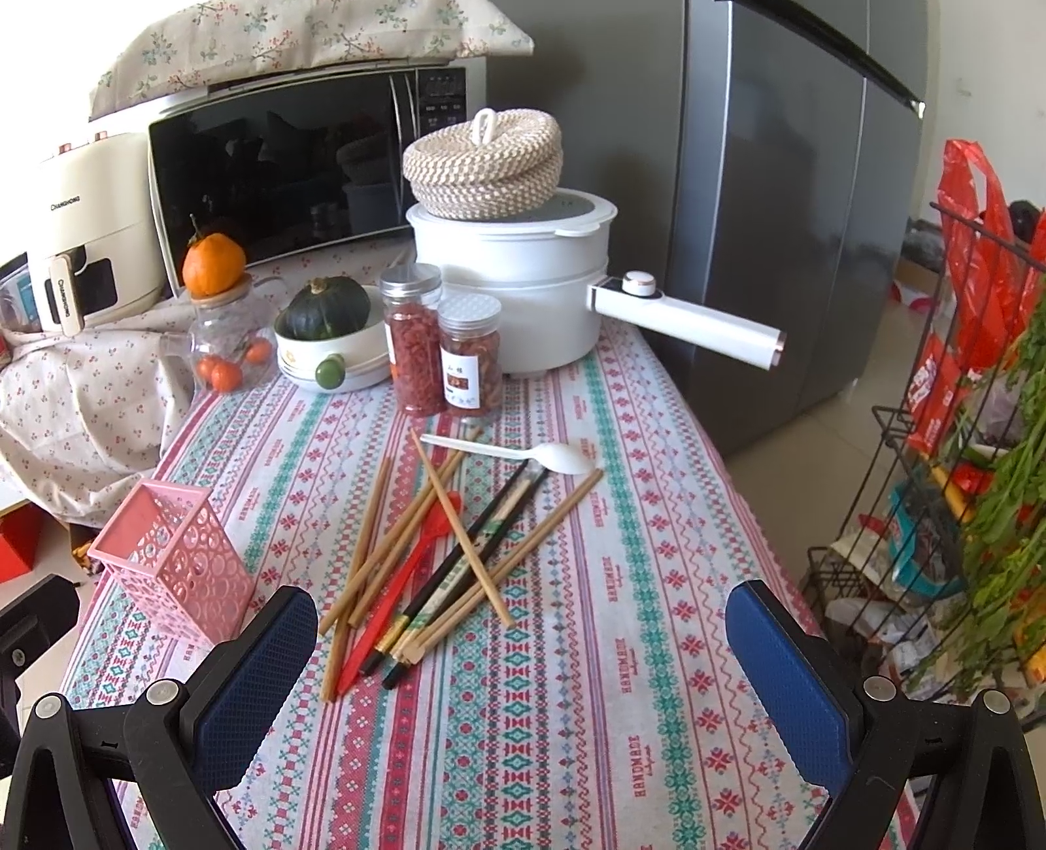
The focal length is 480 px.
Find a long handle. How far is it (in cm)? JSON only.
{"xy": [470, 446], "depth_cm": 45.0}
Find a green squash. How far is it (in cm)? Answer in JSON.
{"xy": [332, 308], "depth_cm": 49.1}
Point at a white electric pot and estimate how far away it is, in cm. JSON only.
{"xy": [539, 261], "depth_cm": 45.2}
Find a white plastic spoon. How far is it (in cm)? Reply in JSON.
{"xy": [564, 458], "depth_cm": 43.2}
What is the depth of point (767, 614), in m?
0.090
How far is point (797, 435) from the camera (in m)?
0.978
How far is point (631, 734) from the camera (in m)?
0.243
